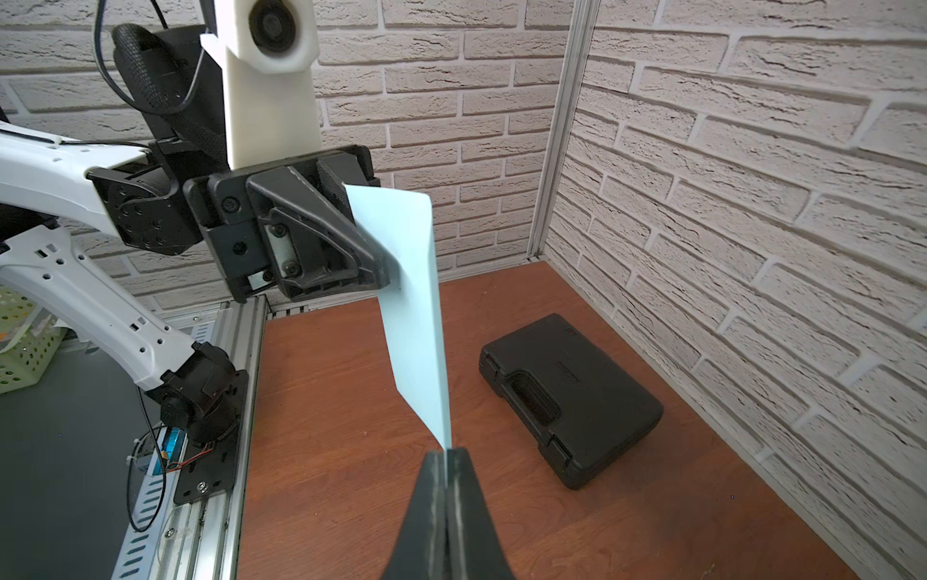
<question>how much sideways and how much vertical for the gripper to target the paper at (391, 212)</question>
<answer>Jog 1.0 inches left and 2.1 inches up.</answer>
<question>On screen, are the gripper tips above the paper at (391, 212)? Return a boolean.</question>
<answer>False.</answer>
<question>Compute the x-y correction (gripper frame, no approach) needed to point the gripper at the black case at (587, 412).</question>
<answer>Move the gripper 7.8 inches right and 10.9 inches down.</answer>
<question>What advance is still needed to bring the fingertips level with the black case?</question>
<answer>Still 11.3 inches.</answer>
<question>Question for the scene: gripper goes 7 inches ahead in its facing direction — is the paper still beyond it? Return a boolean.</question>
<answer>False</answer>
